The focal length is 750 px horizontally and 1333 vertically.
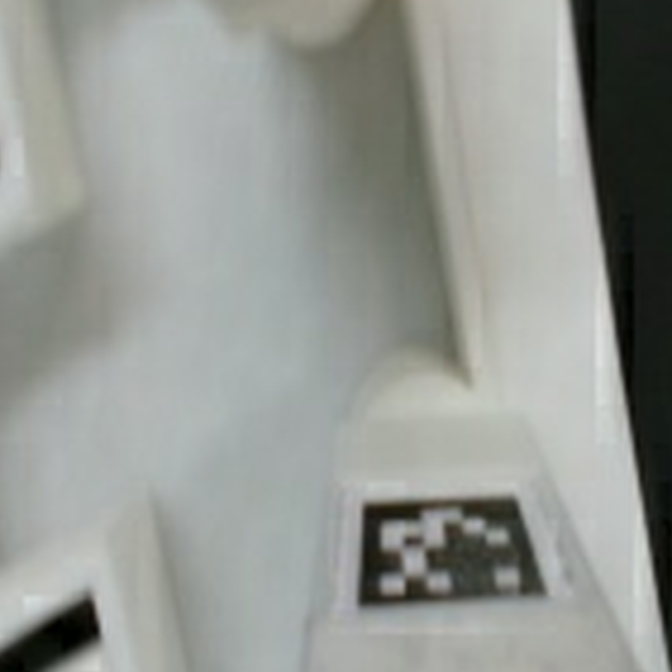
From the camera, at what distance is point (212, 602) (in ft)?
0.521

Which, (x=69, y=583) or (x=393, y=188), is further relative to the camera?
(x=393, y=188)

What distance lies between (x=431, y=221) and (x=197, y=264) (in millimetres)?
47

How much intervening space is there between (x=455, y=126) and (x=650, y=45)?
0.171 feet

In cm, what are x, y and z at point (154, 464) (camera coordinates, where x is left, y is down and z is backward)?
(3.7, 1.5, -15.7)

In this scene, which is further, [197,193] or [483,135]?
[197,193]

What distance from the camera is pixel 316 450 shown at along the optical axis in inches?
6.14

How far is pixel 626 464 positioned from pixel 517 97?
0.131ft

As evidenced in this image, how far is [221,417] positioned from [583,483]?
7.3cm

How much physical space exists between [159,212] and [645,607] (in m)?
0.102

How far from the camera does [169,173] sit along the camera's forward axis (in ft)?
0.504

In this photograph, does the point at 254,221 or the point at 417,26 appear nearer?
the point at 417,26

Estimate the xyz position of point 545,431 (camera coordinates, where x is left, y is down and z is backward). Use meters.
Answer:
(-0.036, 0.009, -0.127)

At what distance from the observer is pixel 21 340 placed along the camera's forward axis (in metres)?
0.157

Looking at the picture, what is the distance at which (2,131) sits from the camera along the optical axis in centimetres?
12.9

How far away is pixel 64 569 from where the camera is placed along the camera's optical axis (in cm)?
13.2

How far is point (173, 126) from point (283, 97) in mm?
22

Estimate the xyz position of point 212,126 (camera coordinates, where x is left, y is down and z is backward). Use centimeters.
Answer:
(2.4, -2.3, -15.3)

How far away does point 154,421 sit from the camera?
157 mm

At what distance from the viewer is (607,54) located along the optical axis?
150mm

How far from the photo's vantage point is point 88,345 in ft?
0.513
